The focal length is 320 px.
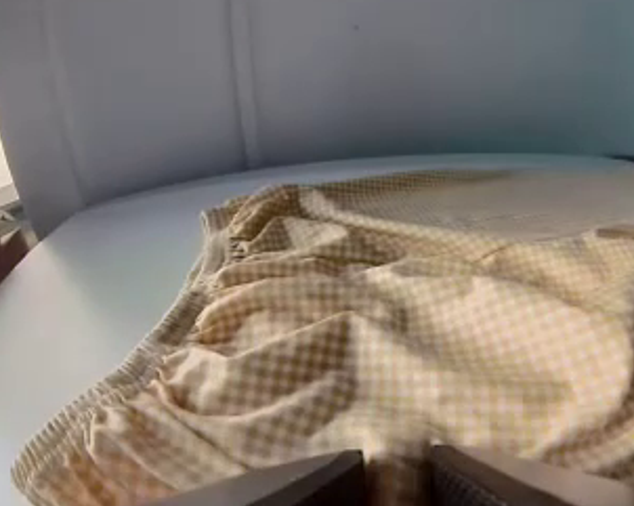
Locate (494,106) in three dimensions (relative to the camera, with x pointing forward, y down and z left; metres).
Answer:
(0.586, -0.327, -0.359)

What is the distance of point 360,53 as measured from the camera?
48.9cm

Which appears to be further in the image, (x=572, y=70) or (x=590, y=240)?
(x=572, y=70)

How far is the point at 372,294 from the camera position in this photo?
16.9 centimetres

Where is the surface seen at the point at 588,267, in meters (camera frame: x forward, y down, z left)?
(0.156, 0.004, -0.171)

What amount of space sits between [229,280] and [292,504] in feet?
0.467

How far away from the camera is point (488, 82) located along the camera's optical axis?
1.835 feet

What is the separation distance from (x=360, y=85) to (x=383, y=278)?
449 mm

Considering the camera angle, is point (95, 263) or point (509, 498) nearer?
point (509, 498)

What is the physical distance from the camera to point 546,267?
17.2 cm

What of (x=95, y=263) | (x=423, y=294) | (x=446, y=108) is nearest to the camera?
(x=423, y=294)

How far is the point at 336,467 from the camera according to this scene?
0.085 m

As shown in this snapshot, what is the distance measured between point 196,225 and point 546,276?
31.3 centimetres

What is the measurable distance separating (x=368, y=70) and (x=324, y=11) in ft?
0.386

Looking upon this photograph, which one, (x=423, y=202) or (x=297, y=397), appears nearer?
(x=297, y=397)

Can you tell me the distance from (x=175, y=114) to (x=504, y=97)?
626 mm

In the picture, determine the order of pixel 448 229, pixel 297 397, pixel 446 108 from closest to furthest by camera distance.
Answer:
pixel 297 397
pixel 448 229
pixel 446 108

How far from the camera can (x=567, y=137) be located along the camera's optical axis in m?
0.682

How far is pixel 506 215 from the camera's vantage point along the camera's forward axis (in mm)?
275

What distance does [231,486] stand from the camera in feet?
0.242

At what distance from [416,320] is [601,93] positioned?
102.9 centimetres

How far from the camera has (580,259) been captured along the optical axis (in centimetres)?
16.3

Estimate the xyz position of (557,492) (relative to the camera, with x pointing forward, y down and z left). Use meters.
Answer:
(0.048, 0.056, -0.055)
